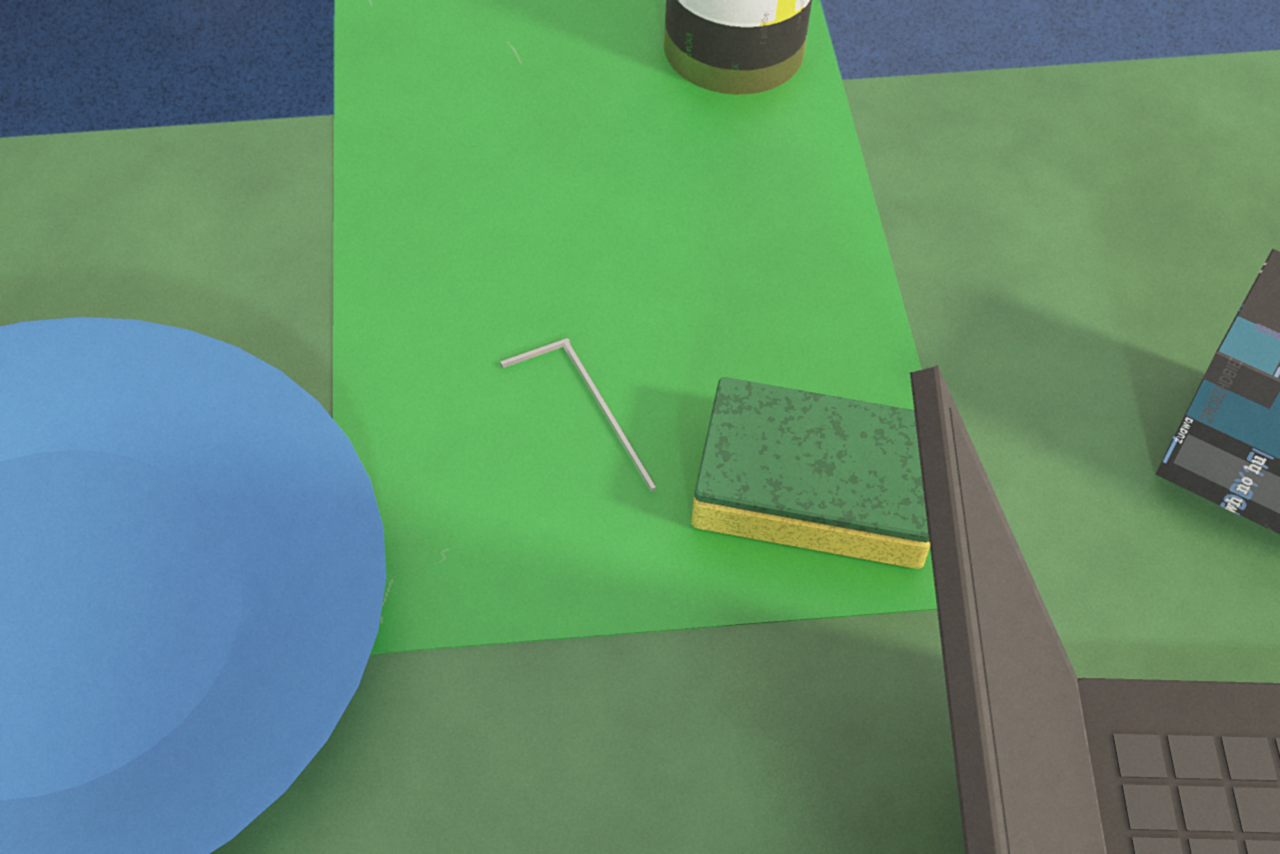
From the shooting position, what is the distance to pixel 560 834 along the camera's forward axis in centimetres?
54.9

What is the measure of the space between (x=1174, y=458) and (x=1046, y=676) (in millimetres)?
175

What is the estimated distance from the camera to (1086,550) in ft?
2.056

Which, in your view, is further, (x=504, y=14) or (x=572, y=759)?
(x=504, y=14)

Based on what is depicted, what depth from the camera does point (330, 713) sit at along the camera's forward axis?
550mm

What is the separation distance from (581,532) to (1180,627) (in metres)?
0.228

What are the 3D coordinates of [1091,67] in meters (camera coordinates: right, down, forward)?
(0.222, -0.177, 0.799)

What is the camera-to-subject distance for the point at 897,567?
61.8 cm

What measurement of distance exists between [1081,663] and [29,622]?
38.3 centimetres

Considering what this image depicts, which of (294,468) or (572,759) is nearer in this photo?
(572,759)

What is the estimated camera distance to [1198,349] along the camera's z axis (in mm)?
691

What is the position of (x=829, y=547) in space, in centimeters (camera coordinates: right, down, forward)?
(7.2, 4.6, 61.6)

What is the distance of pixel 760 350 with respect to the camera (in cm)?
68.1

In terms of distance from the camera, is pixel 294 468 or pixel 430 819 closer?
pixel 430 819

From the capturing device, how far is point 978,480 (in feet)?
1.507

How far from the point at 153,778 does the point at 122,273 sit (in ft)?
0.797

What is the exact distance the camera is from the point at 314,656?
0.570m
